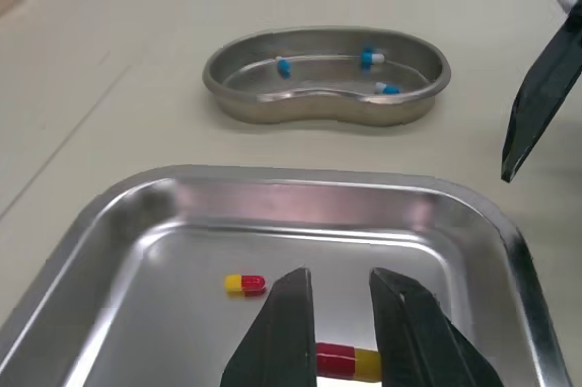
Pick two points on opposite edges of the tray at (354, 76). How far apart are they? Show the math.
True size ≈ 17.3 cm
Edge pixels: (203, 73), (449, 78)
Size in the image = √((449 - 203)² + (78 - 73)²) = 246 px
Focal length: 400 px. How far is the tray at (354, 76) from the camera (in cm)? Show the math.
Depth = focal length · true size / size in the image = 400 · 17.3 / 246 = 28.1 cm
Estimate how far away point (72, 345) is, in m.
0.167
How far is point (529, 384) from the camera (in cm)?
13.6
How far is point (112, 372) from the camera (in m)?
0.165
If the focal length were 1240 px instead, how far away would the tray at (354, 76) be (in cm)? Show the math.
Depth = focal length · true size / size in the image = 1240 · 17.3 / 246 = 87.2 cm
